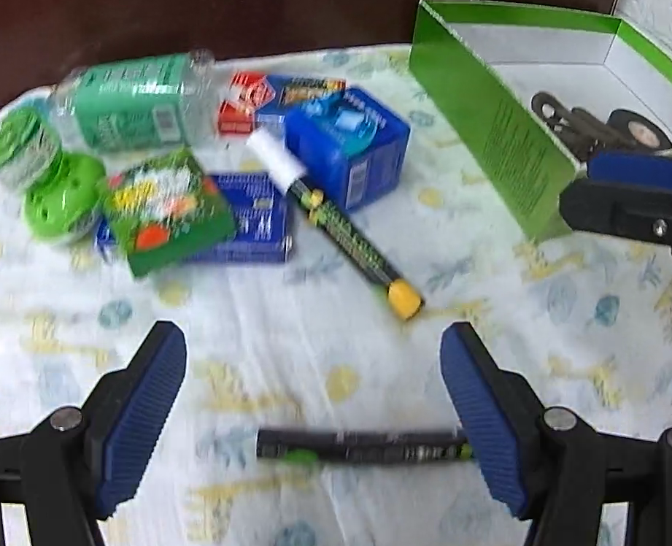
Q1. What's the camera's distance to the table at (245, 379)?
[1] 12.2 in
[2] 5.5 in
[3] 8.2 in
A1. [3] 8.2 in

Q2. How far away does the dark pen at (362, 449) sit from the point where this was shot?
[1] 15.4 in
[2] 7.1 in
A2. [2] 7.1 in

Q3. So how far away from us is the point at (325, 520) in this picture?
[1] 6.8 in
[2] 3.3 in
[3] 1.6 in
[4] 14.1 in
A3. [1] 6.8 in

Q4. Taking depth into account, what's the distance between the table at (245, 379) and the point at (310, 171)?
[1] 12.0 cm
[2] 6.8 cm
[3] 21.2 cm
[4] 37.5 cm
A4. [1] 12.0 cm

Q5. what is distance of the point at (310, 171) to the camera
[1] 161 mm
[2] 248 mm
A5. [2] 248 mm

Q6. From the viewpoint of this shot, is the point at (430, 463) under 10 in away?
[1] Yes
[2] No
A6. [1] Yes

